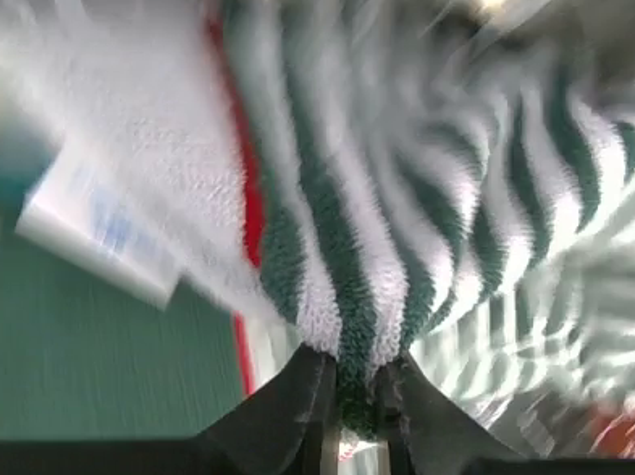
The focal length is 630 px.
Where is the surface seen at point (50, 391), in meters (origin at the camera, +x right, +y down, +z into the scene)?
(-0.097, 0.057, 0.237)

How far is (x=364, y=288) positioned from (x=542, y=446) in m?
0.07

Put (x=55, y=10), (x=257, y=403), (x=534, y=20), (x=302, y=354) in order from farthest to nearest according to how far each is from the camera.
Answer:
(x=534, y=20)
(x=55, y=10)
(x=302, y=354)
(x=257, y=403)

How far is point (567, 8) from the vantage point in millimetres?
214

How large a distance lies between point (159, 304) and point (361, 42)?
0.375 feet

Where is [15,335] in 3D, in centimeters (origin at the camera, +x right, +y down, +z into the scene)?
(-10.3, 3.4, 22.3)

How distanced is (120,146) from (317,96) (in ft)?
0.19

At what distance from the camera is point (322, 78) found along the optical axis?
0.19m

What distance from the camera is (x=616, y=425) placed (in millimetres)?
398

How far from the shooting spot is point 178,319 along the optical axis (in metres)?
0.23

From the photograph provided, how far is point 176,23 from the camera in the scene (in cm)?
18.0

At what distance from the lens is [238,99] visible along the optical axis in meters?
0.18

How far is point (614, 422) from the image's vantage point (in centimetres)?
39.4

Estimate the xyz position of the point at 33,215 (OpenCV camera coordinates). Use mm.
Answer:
(-86, -7, 198)

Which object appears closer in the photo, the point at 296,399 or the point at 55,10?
the point at 296,399

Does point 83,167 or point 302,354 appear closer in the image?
point 302,354

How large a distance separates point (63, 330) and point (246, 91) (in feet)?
0.36

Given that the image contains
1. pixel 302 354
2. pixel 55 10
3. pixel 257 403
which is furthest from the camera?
pixel 55 10

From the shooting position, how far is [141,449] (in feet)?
0.12

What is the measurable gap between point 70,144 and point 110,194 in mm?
18

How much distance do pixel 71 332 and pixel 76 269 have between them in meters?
0.03

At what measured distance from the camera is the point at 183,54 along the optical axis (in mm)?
181
